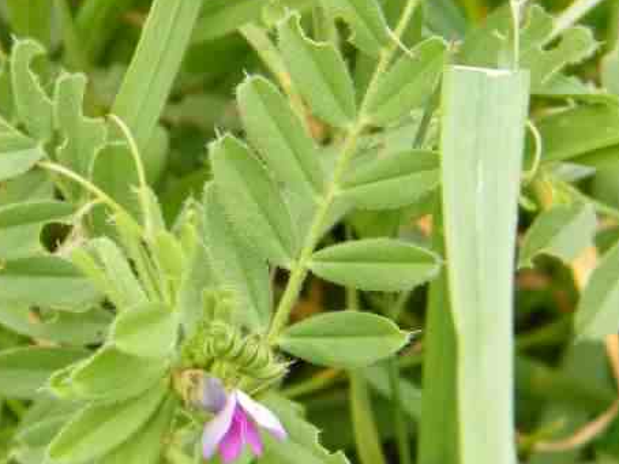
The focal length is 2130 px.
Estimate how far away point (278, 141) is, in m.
0.316
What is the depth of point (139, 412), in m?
0.301
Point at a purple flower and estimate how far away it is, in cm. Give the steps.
Position in the image: (235, 422)
Endpoints: (199, 395), (285, 438)
Size in pixels = √((285 - 199)² + (438 - 395)²) = 96 px
Physical size ≈ 1.3 cm
Distance = focal length × physical size / size in pixels = 2130 × 1.3 / 96 = 28.8 cm
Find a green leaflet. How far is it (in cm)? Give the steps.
Position in the image: (344, 339)
Endpoints: (280, 340), (406, 337)
Size in pixels = √((406 - 280)² + (340 - 337)²) = 126 px
Physical size ≈ 1.9 cm
Distance = focal length × physical size / size in pixels = 2130 × 1.9 / 126 = 32.1 cm
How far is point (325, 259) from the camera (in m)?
0.316
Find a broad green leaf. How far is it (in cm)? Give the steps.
Position in the image: (236, 264)
Endpoints: (206, 189), (265, 328)
Size in pixels = √((265 - 206)² + (328 - 189)²) = 151 px
Physical size ≈ 2.2 cm
Distance = focal length × physical size / size in pixels = 2130 × 2.2 / 151 = 31.0 cm
